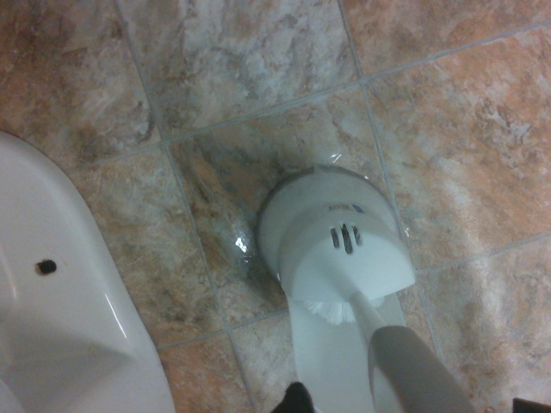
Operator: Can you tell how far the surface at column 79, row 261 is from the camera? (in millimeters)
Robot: roughly 510 mm
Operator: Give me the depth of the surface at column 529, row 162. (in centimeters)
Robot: roughly 51.4 cm
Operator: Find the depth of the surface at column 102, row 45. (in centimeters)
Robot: roughly 49.6 cm
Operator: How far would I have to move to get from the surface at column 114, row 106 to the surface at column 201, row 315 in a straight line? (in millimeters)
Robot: roughly 226 mm
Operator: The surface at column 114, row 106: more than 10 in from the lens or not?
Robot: yes
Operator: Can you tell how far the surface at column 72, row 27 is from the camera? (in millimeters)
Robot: roughly 493 mm
